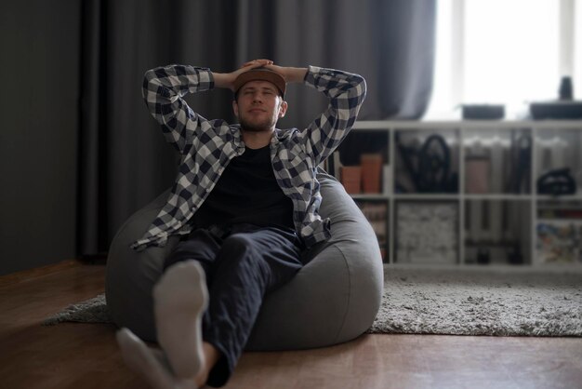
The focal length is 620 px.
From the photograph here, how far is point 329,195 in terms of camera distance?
240cm

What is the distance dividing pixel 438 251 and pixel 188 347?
8.58ft

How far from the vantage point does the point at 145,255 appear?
1.89 metres

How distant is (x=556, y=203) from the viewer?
364 centimetres

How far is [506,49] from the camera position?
12.6 feet

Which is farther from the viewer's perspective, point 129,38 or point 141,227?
point 129,38

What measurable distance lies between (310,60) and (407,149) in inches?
31.3

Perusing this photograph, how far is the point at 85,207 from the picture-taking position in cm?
368

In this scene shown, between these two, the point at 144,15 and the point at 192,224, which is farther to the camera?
the point at 144,15

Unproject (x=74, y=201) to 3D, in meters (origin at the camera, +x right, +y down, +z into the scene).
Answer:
(-1.28, 0.04, 3.66)

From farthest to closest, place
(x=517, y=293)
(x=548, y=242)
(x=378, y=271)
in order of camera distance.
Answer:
1. (x=548, y=242)
2. (x=517, y=293)
3. (x=378, y=271)

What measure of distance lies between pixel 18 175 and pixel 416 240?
216cm

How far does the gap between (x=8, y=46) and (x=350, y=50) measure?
1892 millimetres

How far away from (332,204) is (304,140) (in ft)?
0.92

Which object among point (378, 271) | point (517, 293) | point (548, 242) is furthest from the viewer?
point (548, 242)

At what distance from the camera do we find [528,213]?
3574mm

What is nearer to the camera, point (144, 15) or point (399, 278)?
point (399, 278)

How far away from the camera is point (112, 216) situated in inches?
148

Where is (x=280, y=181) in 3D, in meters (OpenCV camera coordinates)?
(-0.04, -0.04, 2.09)

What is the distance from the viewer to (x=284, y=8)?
12.2ft

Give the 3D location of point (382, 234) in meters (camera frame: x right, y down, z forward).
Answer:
(0.53, 0.23, 3.55)

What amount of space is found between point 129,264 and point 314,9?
93.8 inches

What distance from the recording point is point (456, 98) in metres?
3.88
